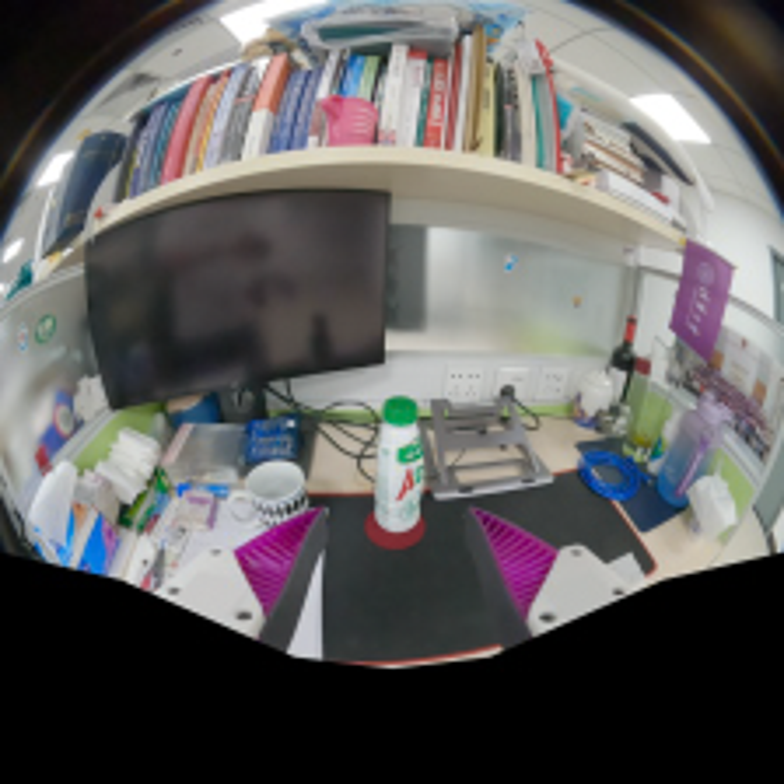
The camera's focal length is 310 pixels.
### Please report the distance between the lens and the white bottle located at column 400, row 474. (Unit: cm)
35.9 centimetres

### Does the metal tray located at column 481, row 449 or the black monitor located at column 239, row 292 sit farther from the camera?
the metal tray

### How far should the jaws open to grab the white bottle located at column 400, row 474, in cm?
5.1 centimetres

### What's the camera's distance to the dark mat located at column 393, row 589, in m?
0.323 metres

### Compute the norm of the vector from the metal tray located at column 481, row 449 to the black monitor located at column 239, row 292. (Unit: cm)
52.2 centimetres

